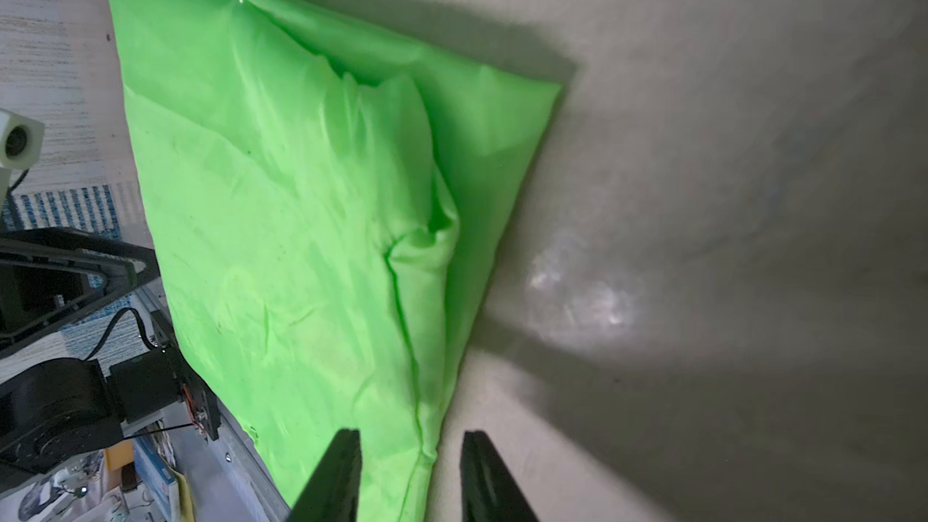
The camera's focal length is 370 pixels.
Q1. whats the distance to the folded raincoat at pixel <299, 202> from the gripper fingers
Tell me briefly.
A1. My estimate: 2.8 inches.

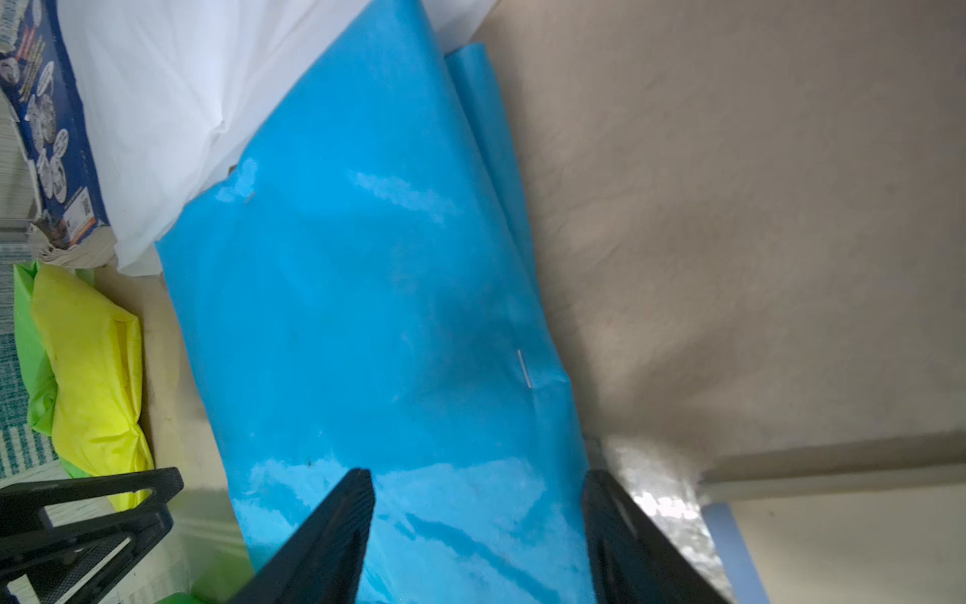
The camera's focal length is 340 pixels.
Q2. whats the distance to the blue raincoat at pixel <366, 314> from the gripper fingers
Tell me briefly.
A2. My estimate: 2.7 inches.

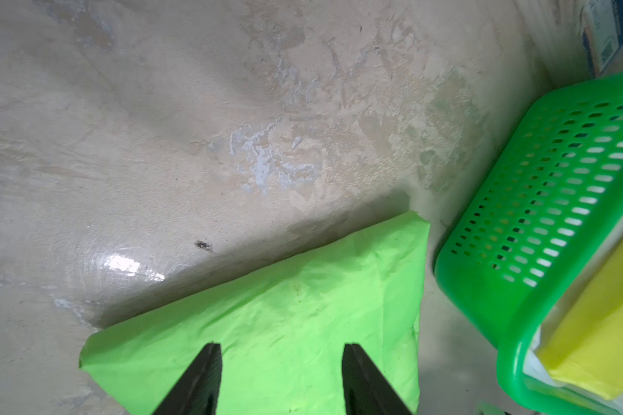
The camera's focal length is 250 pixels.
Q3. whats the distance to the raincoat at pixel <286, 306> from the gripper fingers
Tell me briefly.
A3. My estimate: 2.9 inches.

